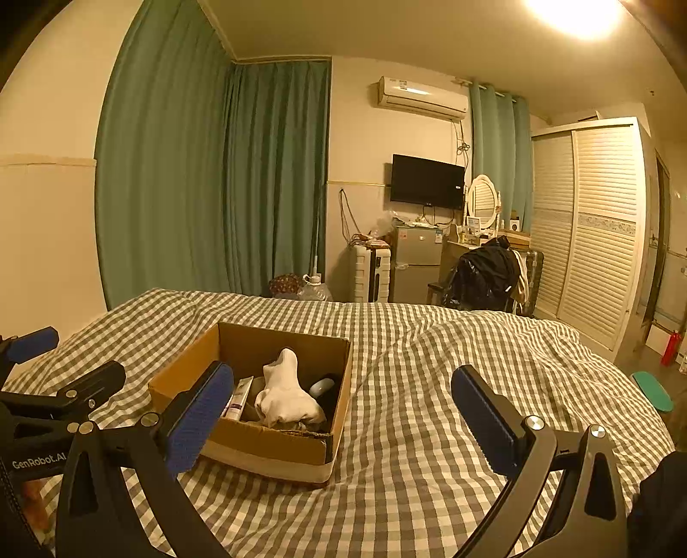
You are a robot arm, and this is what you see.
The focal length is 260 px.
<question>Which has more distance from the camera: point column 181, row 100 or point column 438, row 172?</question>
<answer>Point column 438, row 172.</answer>
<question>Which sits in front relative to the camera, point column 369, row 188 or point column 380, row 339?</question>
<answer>Point column 380, row 339.</answer>
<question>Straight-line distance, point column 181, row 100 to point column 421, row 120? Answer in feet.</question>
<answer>Roughly 6.7 feet.</answer>
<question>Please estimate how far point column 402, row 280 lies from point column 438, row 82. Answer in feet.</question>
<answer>Roughly 6.8 feet.</answer>
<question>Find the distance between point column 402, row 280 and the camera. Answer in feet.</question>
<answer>Roughly 6.7 feet.</answer>
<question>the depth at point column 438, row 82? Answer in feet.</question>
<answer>Roughly 6.4 feet.</answer>
